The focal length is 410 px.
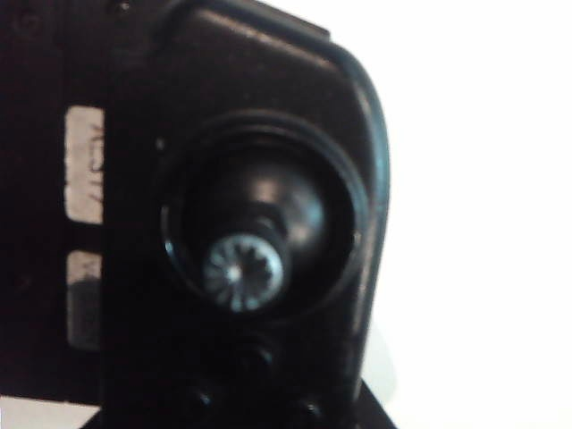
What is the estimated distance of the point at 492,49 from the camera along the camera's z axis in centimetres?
9.1

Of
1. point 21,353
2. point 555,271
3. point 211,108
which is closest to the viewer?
point 211,108

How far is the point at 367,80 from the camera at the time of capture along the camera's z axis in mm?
61

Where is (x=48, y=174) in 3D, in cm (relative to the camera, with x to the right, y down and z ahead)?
(-4.2, -0.7, 7.1)

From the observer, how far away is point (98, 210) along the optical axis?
0.232 ft

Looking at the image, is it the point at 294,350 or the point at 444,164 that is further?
the point at 444,164

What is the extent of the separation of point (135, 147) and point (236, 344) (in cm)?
3.5

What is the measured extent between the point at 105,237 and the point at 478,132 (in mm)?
84

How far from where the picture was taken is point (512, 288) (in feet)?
0.363

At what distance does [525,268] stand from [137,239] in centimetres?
9.8

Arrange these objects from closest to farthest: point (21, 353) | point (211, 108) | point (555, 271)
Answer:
point (211, 108) → point (21, 353) → point (555, 271)

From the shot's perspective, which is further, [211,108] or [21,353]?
[21,353]

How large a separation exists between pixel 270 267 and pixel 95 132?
0.037m

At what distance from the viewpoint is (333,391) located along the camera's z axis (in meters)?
0.071

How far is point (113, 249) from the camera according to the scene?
0.064m

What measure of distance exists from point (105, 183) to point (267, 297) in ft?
0.099

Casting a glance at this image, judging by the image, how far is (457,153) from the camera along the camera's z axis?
9.9 centimetres

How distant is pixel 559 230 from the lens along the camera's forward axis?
0.105 meters

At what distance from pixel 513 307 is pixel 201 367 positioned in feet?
0.289

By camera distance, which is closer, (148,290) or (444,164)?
(148,290)

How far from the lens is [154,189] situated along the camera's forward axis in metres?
0.062

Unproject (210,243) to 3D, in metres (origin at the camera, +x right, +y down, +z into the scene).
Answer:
(-0.012, 0.005, 0.061)

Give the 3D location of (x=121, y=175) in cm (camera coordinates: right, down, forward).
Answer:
(-2.6, -0.6, 6.1)
